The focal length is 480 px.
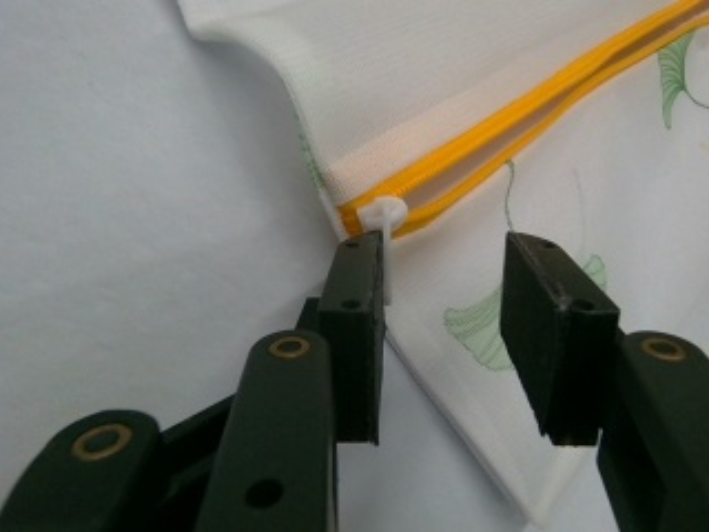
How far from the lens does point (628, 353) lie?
0.066m

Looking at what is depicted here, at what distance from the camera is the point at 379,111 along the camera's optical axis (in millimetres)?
127

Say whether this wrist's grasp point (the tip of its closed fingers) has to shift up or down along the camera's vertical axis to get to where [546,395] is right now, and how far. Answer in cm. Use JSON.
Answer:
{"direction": "down", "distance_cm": 2.0}

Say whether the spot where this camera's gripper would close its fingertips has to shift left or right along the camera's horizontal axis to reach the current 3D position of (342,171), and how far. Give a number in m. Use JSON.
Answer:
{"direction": "left", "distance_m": 0.022}

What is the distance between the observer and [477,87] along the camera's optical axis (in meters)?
0.146

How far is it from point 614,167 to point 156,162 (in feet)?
0.502

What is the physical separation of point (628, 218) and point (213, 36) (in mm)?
150

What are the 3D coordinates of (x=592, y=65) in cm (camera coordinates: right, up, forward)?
(8.8, 7.4, 17.0)

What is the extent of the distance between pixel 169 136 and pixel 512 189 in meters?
0.100

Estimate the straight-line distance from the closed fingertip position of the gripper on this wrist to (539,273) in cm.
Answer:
3.1

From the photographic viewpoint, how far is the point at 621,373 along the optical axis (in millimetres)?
67

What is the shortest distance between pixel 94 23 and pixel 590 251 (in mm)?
156

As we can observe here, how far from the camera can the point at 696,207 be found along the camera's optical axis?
0.616 feet

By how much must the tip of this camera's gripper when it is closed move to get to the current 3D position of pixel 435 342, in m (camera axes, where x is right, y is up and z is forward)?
(0.002, -0.018, 0.015)

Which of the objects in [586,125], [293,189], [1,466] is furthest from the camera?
[586,125]

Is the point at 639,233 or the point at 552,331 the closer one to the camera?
the point at 552,331

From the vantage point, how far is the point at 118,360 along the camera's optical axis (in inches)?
4.19

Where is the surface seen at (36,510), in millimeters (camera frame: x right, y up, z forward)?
(-32, -24, 51)

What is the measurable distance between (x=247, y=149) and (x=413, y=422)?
0.084m

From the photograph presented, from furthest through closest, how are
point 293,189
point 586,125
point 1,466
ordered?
point 586,125 → point 293,189 → point 1,466

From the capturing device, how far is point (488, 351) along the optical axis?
13.5cm

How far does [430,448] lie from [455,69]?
0.110m

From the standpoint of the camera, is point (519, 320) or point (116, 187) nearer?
point (519, 320)

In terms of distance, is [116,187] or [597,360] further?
[116,187]

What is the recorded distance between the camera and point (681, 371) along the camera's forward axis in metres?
0.062

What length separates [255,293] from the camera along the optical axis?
0.388ft

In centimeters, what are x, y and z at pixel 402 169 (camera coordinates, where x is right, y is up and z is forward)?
(1.2, 2.5, 12.3)
